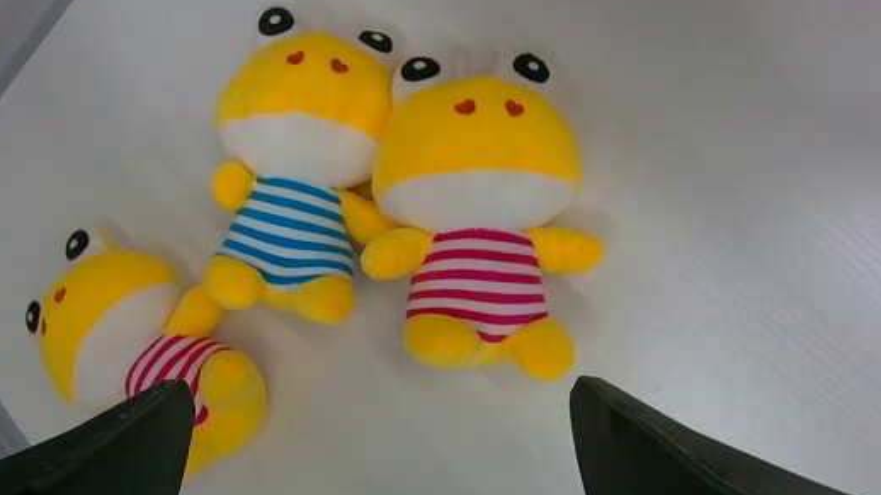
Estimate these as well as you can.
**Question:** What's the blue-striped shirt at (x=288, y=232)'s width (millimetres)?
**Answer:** Maybe 77 millimetres.

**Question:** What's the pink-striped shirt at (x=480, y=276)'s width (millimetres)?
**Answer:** Maybe 77 millimetres.

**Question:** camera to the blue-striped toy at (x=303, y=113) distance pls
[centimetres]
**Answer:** The depth is 39.3 centimetres.

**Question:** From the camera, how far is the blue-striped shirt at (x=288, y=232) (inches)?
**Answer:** Maybe 16.3 inches.

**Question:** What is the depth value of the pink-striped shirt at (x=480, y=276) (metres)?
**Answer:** About 0.375 metres.

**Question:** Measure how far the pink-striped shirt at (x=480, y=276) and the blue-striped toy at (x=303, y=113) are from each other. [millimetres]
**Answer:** Best guess: 142 millimetres.

